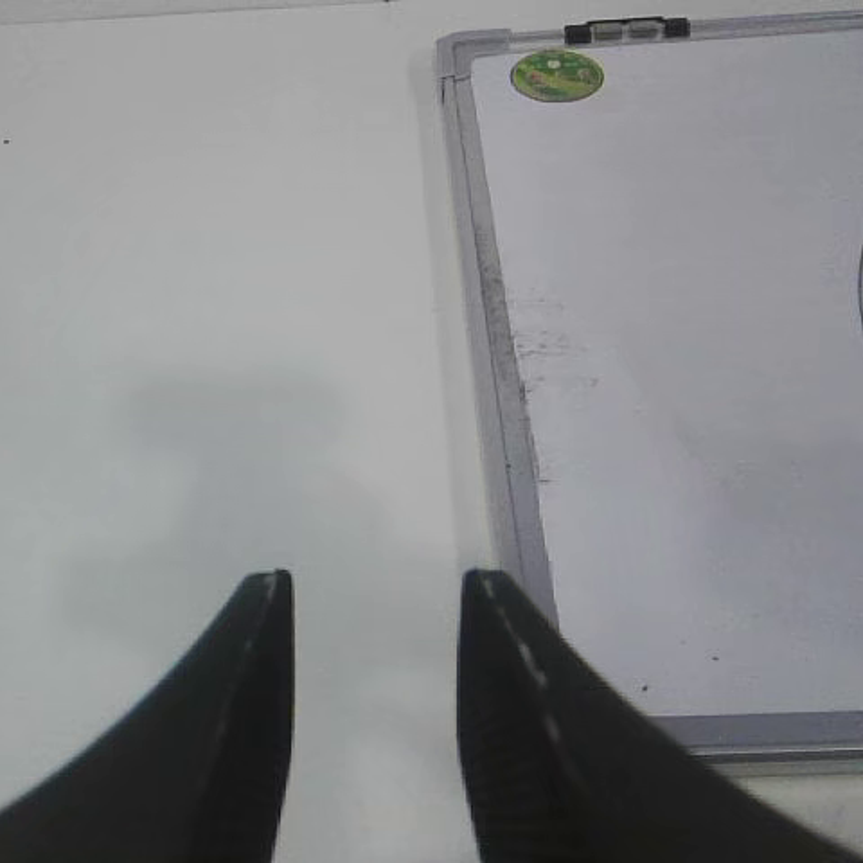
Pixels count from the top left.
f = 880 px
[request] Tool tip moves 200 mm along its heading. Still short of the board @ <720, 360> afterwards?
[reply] Yes.
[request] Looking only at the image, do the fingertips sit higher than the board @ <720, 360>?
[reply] No.
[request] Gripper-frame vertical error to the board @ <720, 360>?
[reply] Down by 49 mm.
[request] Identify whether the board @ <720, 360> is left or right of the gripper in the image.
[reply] Right.
